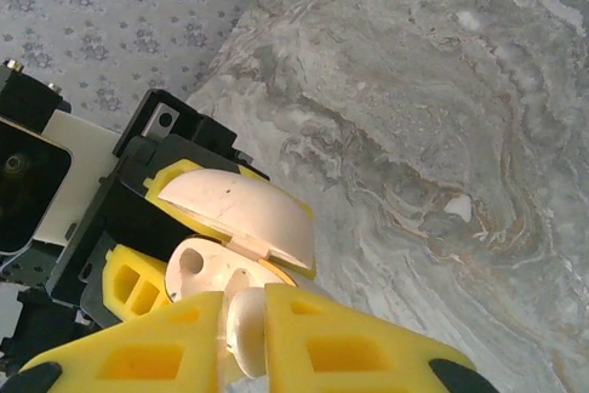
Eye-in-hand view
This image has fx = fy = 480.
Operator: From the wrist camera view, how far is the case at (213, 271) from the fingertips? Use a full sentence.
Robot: Measured from the fingertips, the case at (213, 271) is 4.4 centimeters away.
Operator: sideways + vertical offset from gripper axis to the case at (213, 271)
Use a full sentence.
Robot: The alignment correction needed for the case at (213, 271) in the gripper's frame is 0.9 centimeters to the left and 2.4 centimeters down.
